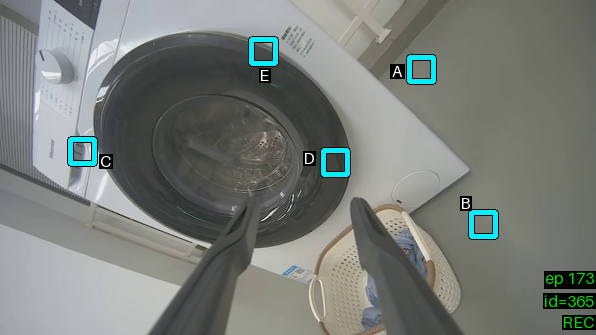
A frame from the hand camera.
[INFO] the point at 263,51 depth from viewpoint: 30 centimetres
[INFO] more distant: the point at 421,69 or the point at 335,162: the point at 421,69
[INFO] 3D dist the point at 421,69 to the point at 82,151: 100 centimetres
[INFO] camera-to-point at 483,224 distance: 43 centimetres
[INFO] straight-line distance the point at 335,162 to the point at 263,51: 21 centimetres
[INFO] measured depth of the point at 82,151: 45 centimetres
